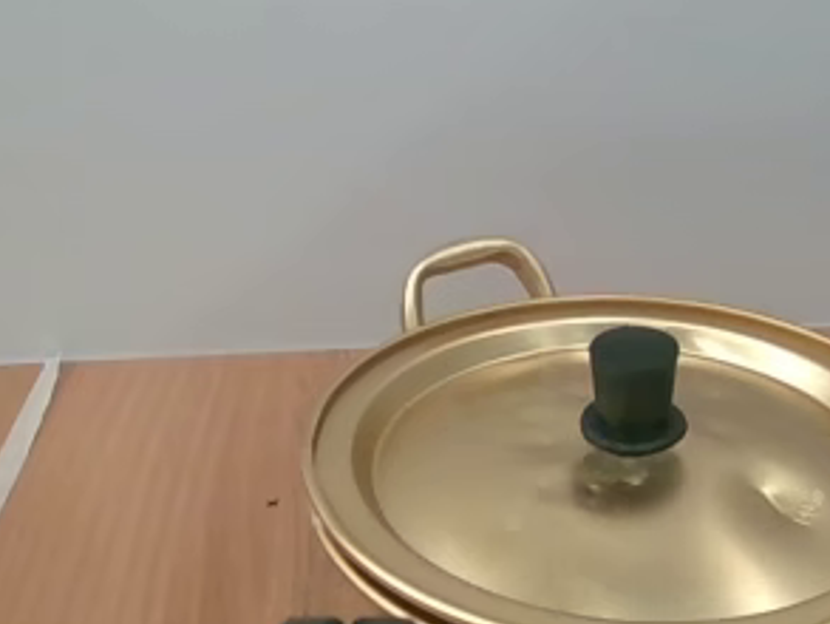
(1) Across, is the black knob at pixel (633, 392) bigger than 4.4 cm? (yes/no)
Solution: no
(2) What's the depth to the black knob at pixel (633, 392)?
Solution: 27.5 cm.
